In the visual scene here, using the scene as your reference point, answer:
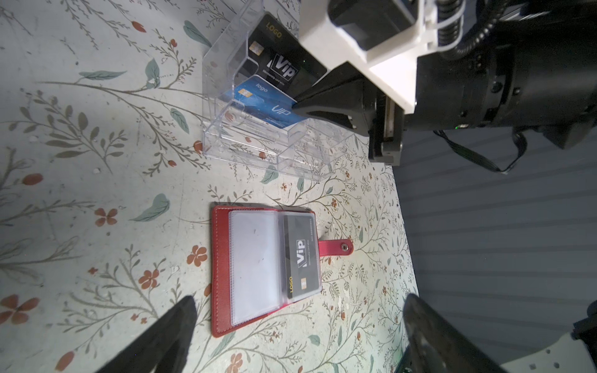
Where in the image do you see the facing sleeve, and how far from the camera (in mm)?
[253,265], 207 mm

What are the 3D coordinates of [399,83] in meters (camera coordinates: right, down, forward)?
(0.059, -0.056, 0.122)

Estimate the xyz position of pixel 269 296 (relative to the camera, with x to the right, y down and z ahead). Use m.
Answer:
(-0.030, 0.104, 0.212)

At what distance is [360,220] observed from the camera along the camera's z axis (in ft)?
1.433

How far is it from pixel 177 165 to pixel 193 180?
0.69 inches

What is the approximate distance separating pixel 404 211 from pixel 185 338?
754mm

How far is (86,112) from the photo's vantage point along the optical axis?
0.144 m

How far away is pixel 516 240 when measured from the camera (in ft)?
1.792

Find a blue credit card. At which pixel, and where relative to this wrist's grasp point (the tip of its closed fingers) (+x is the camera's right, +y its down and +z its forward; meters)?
[264,103], offset (-0.035, -0.130, 0.120)

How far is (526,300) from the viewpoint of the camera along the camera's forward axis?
526mm

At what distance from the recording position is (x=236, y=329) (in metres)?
0.188

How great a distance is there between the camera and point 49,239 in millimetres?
120

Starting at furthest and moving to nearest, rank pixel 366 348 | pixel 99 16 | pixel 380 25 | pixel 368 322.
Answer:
pixel 368 322 > pixel 366 348 > pixel 99 16 > pixel 380 25

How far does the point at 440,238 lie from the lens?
65.3 centimetres

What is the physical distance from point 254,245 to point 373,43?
183 mm

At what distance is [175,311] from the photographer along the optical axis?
82mm

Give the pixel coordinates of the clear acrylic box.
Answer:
(258, 142)

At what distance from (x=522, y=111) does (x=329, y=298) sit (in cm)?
28.0

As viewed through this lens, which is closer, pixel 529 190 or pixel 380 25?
pixel 380 25

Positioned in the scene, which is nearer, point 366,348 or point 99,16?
point 99,16
